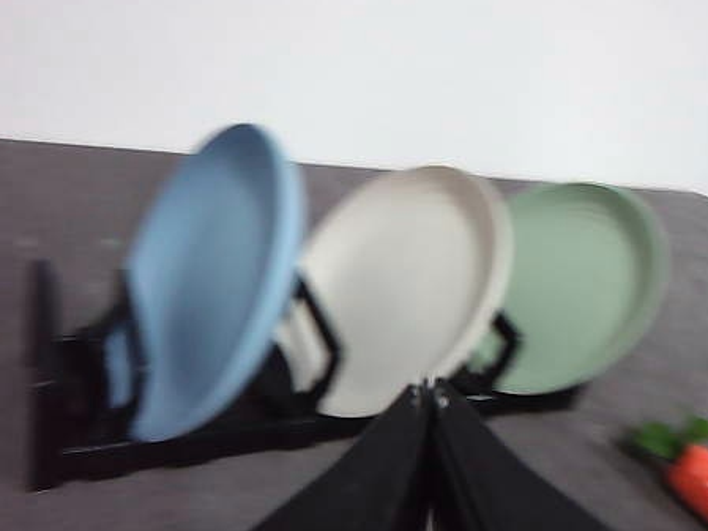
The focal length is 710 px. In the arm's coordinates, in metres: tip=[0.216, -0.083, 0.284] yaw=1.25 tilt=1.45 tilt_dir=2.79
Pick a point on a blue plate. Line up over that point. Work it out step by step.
Blue plate: pixel (212, 263)
Where the gripper would land: below the picture
Gap right in the picture ≈ -0.100 m
Gap up in the picture ≈ 0.310 m
Picture right, in the arm's axes = (cos(yaw), sin(yaw)) = (cos(1.25), sin(1.25)) = (0.315, 0.949)
Picture up, in the arm's axes = (-sin(yaw), cos(yaw)) = (-0.949, 0.315)
Move = gap right · picture right + gap up · picture up = -0.100 · (0.315, 0.949) + 0.310 · (-0.949, 0.315) = (-0.326, 0.003) m
Goal = tip + move = (0.216, -0.083) + (-0.326, 0.003) = (-0.110, -0.080) m
Length of the move = √((-0.326)² + 0.003²) = 0.326 m
Lined up before moving (within 0.02 m)? 0.326 ≥ 0.02, so no
